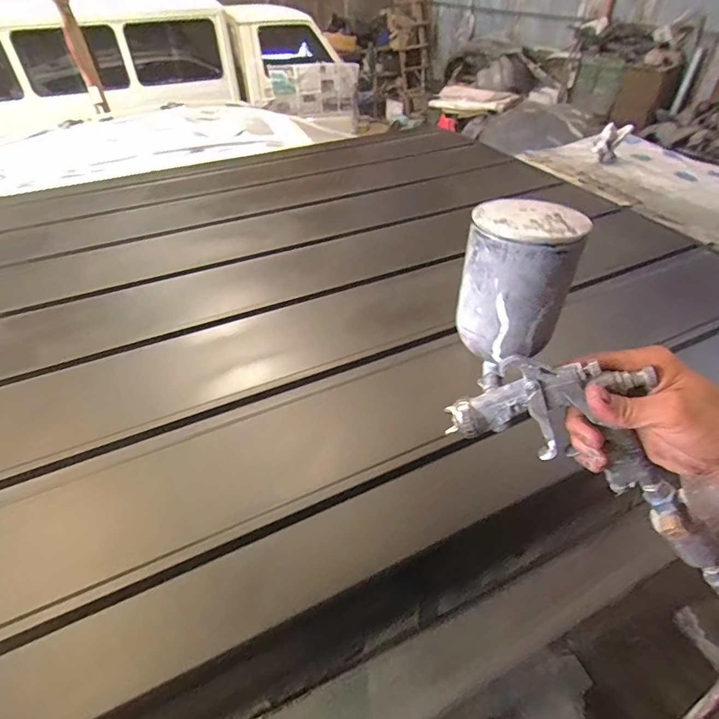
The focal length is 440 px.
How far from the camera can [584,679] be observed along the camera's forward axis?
2.010m

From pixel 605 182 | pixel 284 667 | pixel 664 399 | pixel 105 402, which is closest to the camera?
pixel 664 399

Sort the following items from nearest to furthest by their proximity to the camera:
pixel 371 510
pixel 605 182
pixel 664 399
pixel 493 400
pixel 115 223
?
pixel 664 399
pixel 493 400
pixel 371 510
pixel 115 223
pixel 605 182

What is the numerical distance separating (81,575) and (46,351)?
521 millimetres

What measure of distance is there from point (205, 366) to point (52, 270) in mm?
529

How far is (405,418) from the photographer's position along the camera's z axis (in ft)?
2.752

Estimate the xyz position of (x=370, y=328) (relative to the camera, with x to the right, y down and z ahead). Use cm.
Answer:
(2.6, -7.4, 102.6)

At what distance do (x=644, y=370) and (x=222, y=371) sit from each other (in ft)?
2.873

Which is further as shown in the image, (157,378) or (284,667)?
(157,378)

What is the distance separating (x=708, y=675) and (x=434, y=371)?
2.171 metres

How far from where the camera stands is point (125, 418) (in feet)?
3.002

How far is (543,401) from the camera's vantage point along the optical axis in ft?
1.040

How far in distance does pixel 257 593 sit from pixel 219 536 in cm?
19.5

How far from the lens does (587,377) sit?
30.6 cm

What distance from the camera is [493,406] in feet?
1.089

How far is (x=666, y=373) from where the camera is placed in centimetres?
29.7

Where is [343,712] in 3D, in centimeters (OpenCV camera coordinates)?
(-3.5, 76.8, 95.4)

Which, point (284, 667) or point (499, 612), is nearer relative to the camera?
point (284, 667)

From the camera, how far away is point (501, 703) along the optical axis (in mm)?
2022

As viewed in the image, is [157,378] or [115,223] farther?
[115,223]

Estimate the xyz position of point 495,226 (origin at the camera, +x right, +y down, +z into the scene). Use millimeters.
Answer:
(89, -88, 288)

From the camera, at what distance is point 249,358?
1023mm

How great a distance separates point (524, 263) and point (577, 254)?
37 millimetres
